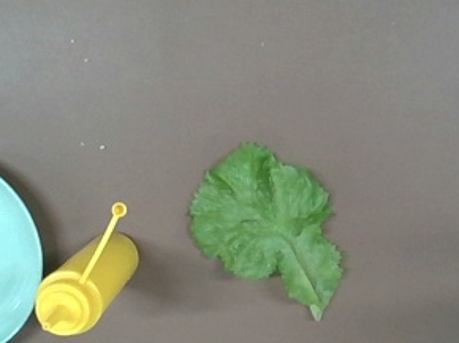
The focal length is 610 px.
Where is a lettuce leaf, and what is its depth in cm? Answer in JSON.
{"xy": [260, 209], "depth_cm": 54.3}
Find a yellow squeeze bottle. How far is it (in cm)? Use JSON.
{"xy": [76, 293], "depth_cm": 41.3}
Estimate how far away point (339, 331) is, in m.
0.573
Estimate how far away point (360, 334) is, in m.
0.573
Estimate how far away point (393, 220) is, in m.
0.553
